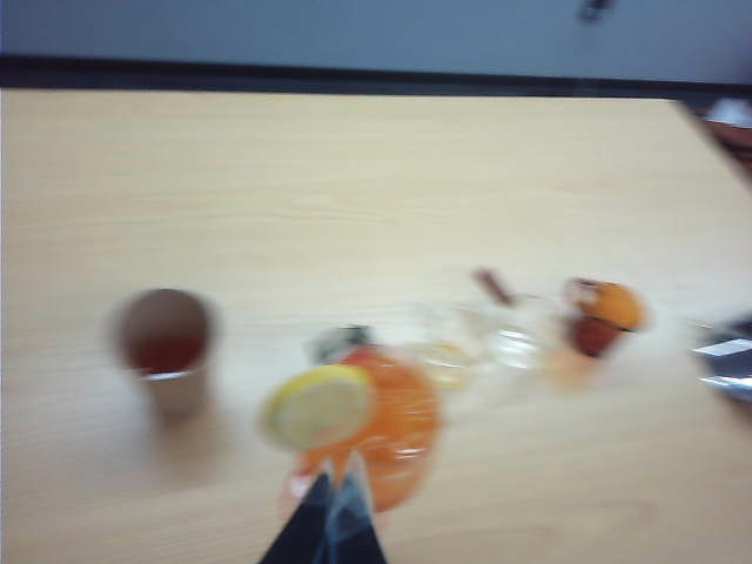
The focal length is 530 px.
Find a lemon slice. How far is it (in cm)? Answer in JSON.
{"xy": [322, 405], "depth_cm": 24.4}
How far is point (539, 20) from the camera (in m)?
2.072
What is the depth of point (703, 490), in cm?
49.5
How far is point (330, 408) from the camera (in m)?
0.246
